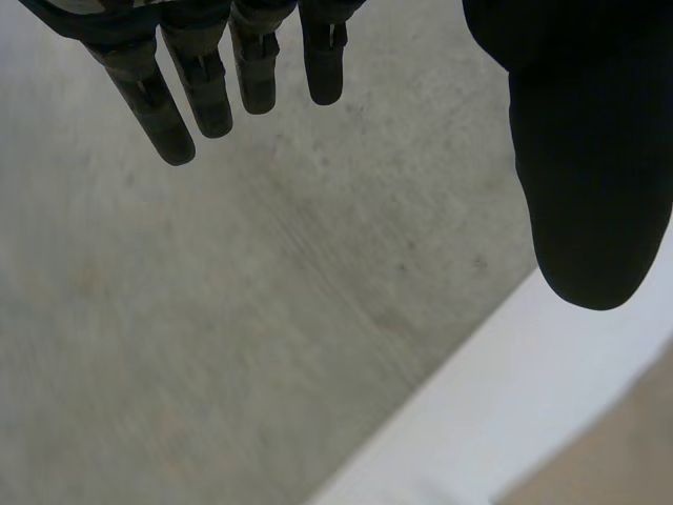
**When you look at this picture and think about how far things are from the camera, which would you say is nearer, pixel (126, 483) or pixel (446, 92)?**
Pixel (126, 483).

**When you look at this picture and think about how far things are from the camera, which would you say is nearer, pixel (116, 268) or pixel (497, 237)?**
Pixel (116, 268).

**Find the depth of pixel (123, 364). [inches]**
20.3 inches.

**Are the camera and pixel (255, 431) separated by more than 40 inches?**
No.

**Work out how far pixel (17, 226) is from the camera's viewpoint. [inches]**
20.3 inches.

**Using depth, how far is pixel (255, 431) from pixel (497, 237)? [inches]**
19.1 inches.

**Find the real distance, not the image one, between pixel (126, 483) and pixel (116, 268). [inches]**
10.3 inches.

